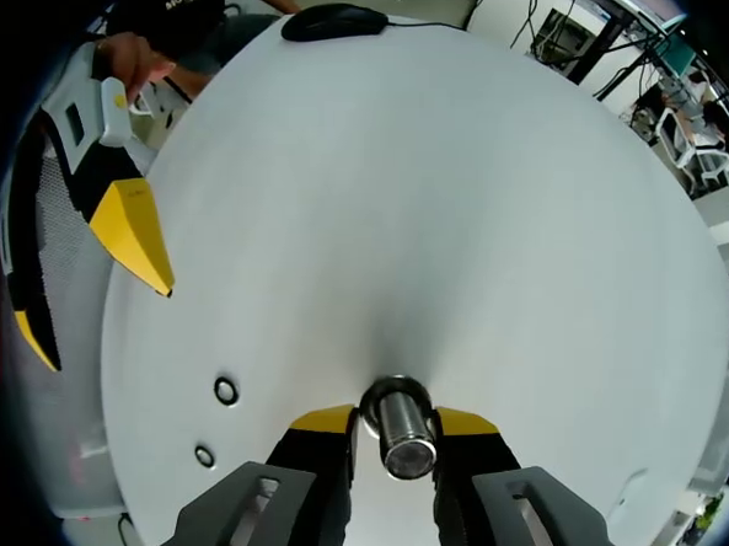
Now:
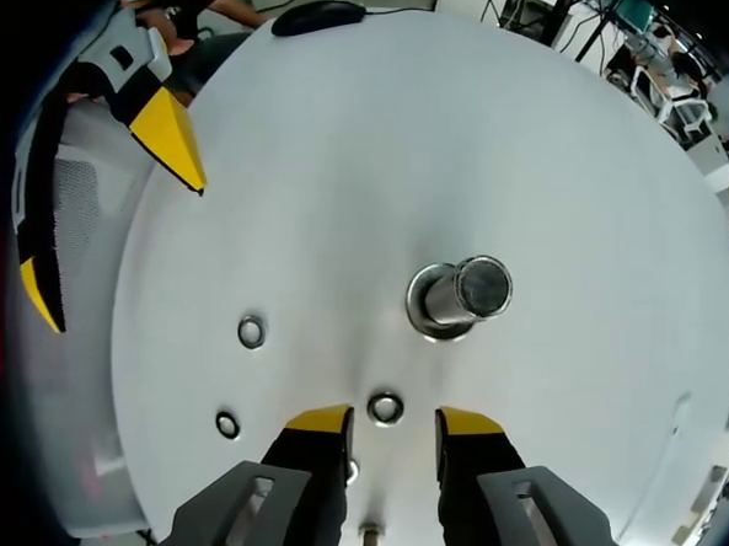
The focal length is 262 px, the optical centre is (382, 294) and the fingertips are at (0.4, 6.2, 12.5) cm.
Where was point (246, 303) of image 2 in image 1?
[223, 361]
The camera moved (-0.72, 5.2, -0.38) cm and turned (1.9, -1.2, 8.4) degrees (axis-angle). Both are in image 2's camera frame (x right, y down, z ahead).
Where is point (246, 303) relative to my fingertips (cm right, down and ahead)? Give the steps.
In image 1: (223, 361)
Lens distortion: too large to triangulate
Estimated depth ≈ 13.2 cm
Right of the camera ≈ -7.6 cm
Down from the camera ≈ 0.5 cm
From the fingertips = (right, down, depth) - fingertips = (-7.6, 0.5, 13.2) - (0.4, 6.2, 12.5) = (-8.0, -5.7, 0.7) cm
Would closing now pinch that exact spot? no
